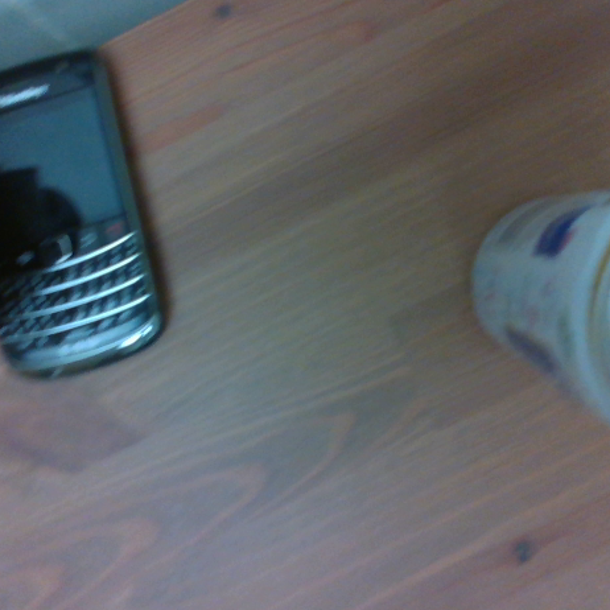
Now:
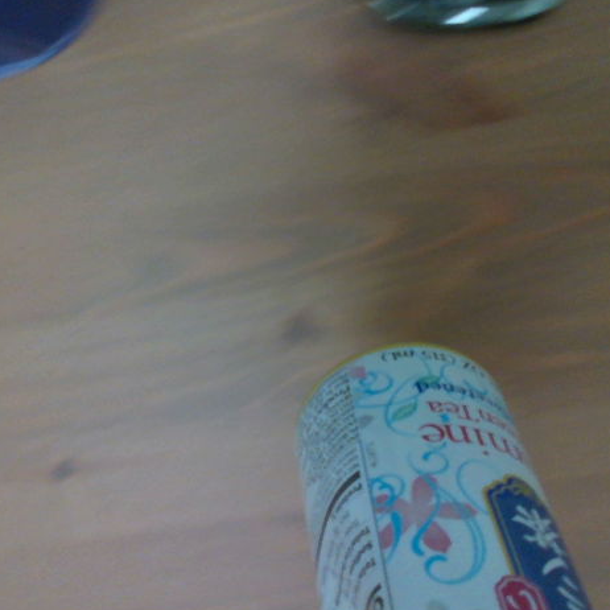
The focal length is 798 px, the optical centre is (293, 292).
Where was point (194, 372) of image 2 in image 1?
out of view
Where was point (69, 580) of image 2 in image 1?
out of view
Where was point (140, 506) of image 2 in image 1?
out of view
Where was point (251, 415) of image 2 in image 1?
out of view
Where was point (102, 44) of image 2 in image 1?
out of view
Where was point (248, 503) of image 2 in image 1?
out of view
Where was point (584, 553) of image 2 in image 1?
out of view
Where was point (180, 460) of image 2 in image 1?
out of view
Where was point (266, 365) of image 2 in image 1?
out of view
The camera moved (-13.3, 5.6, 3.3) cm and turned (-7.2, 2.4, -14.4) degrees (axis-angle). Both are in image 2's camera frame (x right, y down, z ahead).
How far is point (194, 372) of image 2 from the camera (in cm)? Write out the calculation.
Same point in image 1: out of view, so can't triangulate
Estimated depth ≈ 34.5 cm
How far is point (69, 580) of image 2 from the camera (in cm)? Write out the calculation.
Same point in image 1: out of view, so can't triangulate
Estimated depth ≈ 36.2 cm
